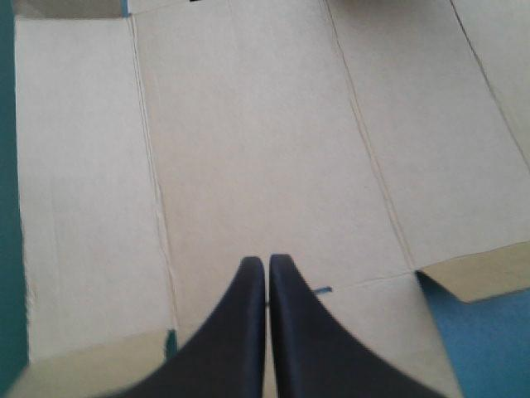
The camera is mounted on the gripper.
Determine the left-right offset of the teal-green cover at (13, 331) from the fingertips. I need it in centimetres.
Estimate: 18.6 cm left.
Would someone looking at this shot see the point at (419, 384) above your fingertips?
No.
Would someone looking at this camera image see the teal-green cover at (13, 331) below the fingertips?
Yes.
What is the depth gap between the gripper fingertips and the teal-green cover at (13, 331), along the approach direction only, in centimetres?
That'd be 15.0 cm.
